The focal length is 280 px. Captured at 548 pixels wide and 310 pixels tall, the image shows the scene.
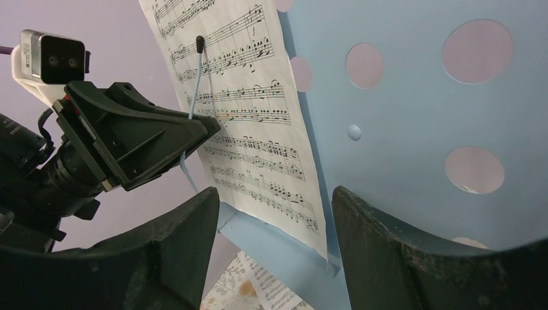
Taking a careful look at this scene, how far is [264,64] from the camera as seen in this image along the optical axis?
0.177 m

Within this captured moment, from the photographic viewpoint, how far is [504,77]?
0.087m

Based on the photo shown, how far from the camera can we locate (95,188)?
278 millimetres

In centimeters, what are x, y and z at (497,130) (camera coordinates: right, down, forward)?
(7.5, -0.9, 9.4)

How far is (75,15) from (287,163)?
706mm

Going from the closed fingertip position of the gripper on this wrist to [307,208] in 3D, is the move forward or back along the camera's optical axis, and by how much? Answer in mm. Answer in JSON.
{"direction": "forward", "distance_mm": 52}

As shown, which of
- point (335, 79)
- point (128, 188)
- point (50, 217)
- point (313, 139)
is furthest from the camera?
point (50, 217)

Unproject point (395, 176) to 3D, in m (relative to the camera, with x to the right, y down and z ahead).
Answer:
(0.057, 0.009, 0.132)

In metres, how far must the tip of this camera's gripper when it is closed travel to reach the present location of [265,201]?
0.103

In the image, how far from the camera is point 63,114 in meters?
0.232

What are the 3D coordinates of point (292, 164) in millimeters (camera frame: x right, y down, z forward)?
(11, 4, 196)

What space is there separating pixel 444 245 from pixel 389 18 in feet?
0.278

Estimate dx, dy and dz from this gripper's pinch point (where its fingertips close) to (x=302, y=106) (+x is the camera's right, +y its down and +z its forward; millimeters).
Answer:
(16, -49, 16)

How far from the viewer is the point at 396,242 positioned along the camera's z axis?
0.074 m

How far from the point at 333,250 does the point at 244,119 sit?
12.0cm

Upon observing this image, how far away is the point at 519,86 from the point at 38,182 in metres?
0.362

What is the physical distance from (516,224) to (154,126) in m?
0.239

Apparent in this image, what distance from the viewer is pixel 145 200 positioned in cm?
75.5

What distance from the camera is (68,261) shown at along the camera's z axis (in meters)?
0.044

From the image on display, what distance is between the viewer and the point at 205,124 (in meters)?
0.249

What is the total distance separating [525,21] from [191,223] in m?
0.122

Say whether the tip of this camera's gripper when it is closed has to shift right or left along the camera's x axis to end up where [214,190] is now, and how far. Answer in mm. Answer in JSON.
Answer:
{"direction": "left", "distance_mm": 30}

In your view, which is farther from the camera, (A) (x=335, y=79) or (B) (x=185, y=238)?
(A) (x=335, y=79)

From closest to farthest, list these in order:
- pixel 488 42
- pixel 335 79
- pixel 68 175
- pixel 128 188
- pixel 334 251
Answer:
pixel 488 42
pixel 335 79
pixel 334 251
pixel 128 188
pixel 68 175

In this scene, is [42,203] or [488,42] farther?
[42,203]

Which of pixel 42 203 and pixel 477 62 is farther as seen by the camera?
pixel 42 203

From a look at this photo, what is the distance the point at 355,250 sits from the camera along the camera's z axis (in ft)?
0.349
